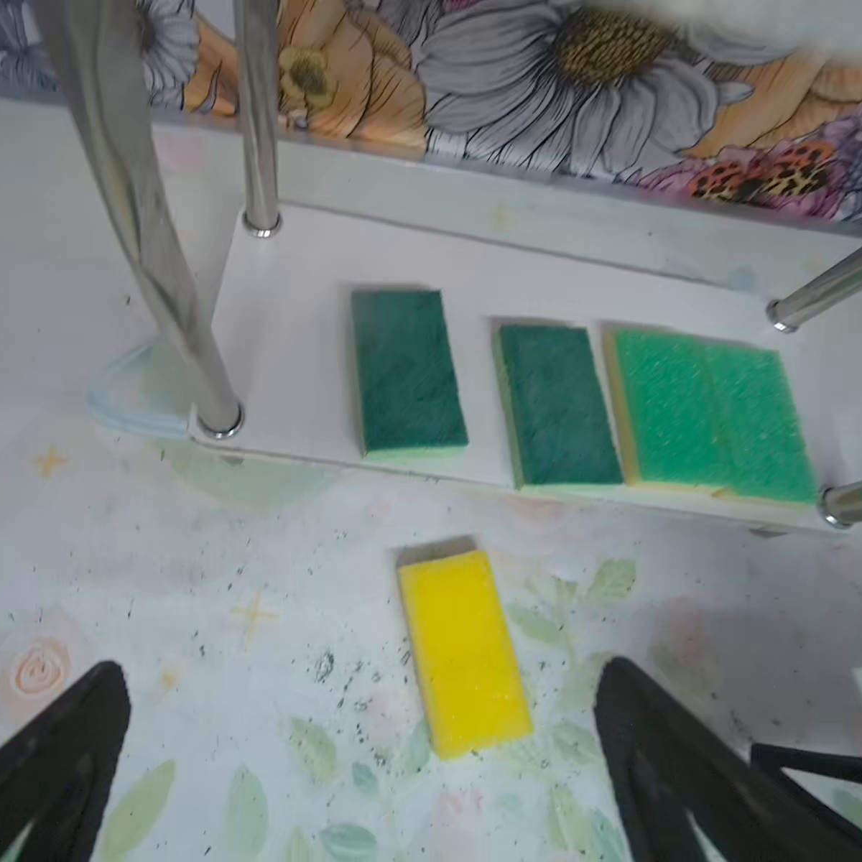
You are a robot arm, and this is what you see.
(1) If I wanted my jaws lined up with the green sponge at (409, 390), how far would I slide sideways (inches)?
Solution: Should be 1.3in to the right.
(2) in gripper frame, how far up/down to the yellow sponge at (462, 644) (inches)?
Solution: Move the gripper 7.7in down.
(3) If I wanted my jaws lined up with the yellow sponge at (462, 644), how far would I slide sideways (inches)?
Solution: Should be 2.8in to the right.
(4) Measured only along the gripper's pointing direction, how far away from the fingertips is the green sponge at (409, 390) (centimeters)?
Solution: Still 23.8cm.
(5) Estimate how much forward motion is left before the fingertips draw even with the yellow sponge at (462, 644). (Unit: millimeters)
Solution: About 172mm.
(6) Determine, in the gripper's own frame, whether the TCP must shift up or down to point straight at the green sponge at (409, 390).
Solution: It's down.
